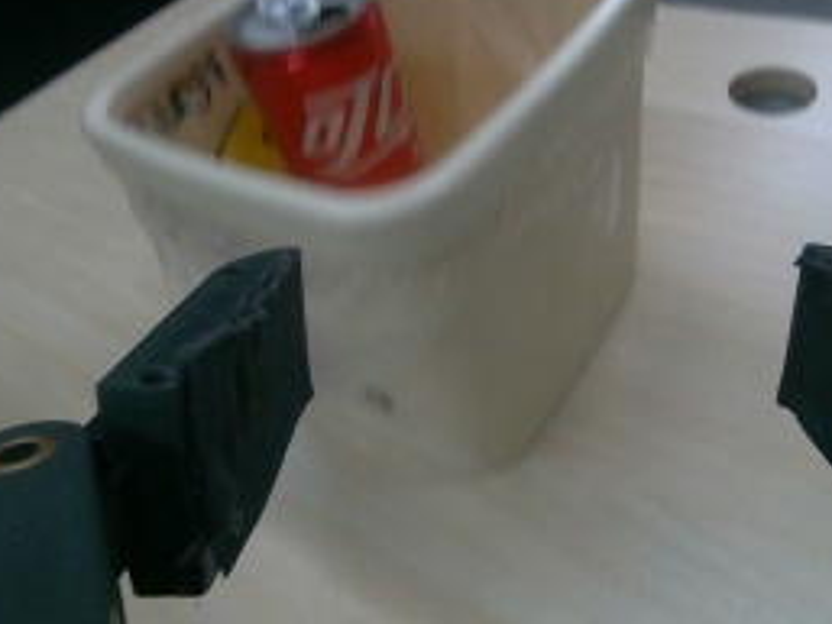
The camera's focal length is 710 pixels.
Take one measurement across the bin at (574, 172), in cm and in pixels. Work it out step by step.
Physical span ≈ 19.9 cm
Edge pixels: (113, 173), (640, 211)
Apparent span = sqrt((640 - 113)^2 + (211 - 173)^2) = 528 px
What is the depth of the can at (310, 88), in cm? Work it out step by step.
Physical span ≈ 5.4 cm
Edge pixels: (256, 106), (398, 61)
Apparent span = sqrt((398 - 256)^2 + (106 - 61)^2) = 149 px
Depth = focal length * physical span / apparent span = 710 * 5.4 / 149 = 25.7 cm
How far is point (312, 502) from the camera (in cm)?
28.4
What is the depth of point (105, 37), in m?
1.322
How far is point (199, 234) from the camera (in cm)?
22.5
